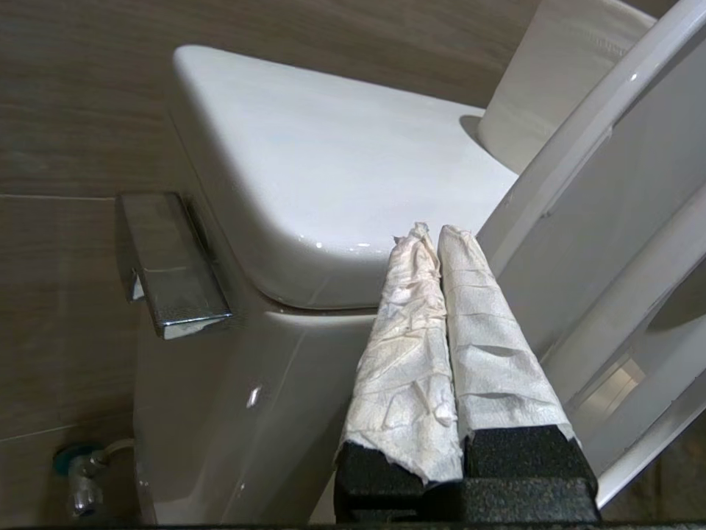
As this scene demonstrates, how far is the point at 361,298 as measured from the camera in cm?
17.9

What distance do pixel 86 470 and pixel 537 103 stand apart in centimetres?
57.4

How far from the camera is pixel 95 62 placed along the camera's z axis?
32.4cm

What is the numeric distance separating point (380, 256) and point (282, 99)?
0.12 meters

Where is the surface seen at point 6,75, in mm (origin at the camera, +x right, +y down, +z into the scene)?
(-213, -117, 309)

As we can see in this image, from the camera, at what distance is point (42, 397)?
48.8cm

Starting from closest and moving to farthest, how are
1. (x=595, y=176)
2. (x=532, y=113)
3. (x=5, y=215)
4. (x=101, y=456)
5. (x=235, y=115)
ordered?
(x=595, y=176)
(x=235, y=115)
(x=532, y=113)
(x=5, y=215)
(x=101, y=456)

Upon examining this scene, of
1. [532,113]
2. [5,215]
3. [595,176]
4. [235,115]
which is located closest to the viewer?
[595,176]

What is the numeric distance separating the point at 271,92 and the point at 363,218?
10.5cm

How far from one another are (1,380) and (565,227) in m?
0.51

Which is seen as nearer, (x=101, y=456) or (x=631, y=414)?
(x=631, y=414)

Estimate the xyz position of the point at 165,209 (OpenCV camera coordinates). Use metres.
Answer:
(-0.082, -0.024, 0.215)

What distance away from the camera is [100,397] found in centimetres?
52.1

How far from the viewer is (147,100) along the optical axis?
13.95 inches

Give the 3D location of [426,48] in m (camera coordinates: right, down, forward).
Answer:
(0.067, -0.196, 0.430)

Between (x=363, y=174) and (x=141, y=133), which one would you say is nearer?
(x=363, y=174)

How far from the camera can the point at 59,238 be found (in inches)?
15.45

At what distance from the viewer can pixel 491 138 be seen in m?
0.29

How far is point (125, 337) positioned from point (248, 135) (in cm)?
36.3

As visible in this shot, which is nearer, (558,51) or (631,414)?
(631,414)

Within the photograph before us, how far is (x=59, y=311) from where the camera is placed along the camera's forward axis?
434mm

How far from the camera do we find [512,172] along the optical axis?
0.927 ft

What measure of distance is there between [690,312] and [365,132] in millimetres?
168
